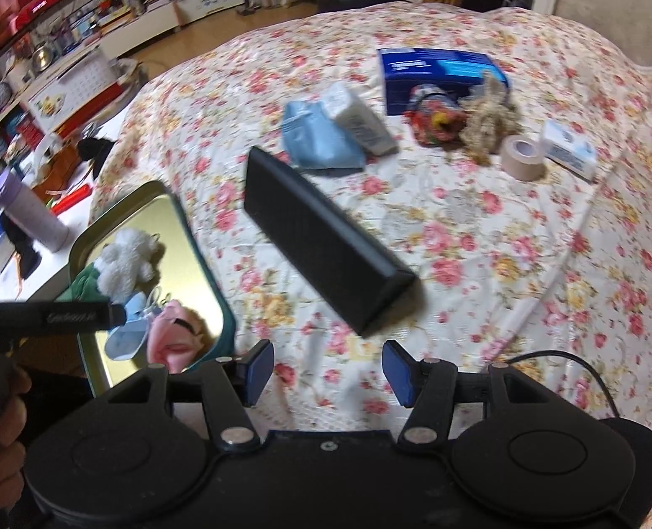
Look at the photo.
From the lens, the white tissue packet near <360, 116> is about 0.251m away.
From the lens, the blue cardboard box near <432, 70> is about 0.279m away.
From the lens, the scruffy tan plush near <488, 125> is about 0.257m away.
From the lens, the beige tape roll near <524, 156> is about 0.243m away.
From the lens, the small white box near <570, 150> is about 0.237m away.
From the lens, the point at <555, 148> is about 0.249m away.
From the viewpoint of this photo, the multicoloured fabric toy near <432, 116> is 0.264m away.
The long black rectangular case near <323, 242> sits 0.210m from the camera.
